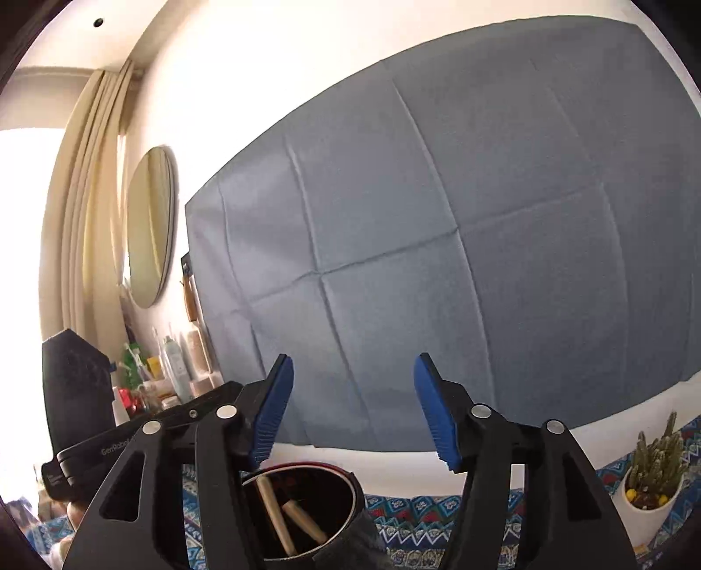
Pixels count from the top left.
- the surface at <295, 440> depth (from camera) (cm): 49.7
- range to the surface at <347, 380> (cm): 40.8
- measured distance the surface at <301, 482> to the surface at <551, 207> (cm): 38.0
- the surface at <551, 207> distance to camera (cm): 24.2
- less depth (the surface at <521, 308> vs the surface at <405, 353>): surface at <521, 308>
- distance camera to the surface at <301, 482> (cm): 17.1
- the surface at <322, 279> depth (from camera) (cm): 40.5
